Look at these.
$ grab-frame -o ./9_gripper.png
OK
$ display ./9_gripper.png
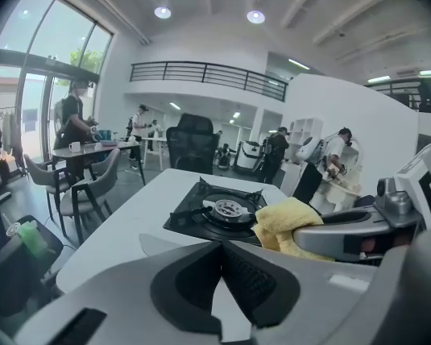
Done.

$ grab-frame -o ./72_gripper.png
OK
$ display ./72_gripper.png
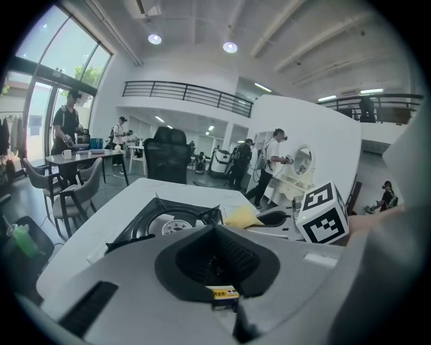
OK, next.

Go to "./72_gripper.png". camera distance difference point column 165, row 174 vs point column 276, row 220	83.6 centimetres
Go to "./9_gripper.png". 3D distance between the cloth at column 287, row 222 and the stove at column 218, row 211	15.3 centimetres
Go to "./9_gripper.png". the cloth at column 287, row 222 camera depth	12.3 centimetres
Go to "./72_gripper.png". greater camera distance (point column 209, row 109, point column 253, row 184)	Point column 209, row 109
